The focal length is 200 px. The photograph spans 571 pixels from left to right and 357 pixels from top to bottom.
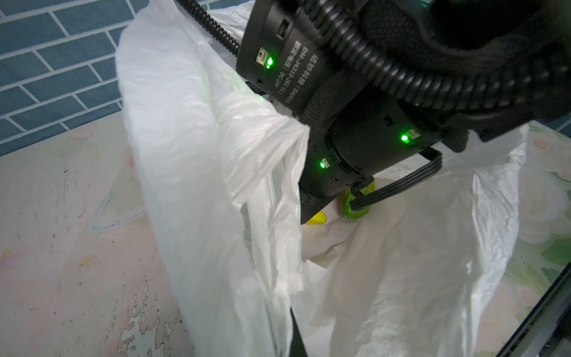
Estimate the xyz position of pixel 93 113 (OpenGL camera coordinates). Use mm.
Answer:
(-437, 181, -474)

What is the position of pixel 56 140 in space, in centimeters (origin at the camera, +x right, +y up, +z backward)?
(-47.5, 11.0, -42.9)

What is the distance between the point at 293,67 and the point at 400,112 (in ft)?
0.171

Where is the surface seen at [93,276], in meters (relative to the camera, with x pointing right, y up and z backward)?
(-0.266, -0.109, -0.288)

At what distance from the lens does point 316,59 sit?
88 mm

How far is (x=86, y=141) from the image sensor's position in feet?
1.395

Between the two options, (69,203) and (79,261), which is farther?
(69,203)

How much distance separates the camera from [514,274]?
0.270 metres

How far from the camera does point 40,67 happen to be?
380mm

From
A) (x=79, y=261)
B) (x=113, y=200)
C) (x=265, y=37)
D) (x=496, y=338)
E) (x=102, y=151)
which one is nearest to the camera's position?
(x=265, y=37)

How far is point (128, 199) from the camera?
35.0 centimetres

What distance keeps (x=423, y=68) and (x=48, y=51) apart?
0.600 metres

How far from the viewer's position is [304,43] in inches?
3.36

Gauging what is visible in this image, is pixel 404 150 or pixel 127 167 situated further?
pixel 127 167

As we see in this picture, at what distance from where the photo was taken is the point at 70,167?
391 mm

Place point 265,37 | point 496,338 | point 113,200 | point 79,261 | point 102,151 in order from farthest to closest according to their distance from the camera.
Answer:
point 102,151
point 113,200
point 79,261
point 496,338
point 265,37

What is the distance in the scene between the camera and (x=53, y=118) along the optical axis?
43.9 centimetres

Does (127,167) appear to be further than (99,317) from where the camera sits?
Yes

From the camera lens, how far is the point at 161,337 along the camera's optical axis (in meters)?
0.248

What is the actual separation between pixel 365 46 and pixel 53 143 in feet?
2.035

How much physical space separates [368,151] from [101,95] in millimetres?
606

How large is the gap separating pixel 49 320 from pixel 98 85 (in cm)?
43.6

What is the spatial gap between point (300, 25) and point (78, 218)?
0.439 m
